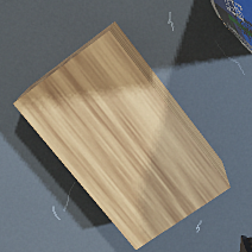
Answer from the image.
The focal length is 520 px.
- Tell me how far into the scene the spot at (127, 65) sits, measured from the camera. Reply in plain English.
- Seen from the camera, the spot at (127, 65) lies at a depth of 19.5 cm.
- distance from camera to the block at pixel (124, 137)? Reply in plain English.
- The block at pixel (124, 137) has a depth from the camera of 20.4 cm.
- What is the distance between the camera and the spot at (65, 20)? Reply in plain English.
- Seen from the camera, the spot at (65, 20) lies at a depth of 21.8 cm.
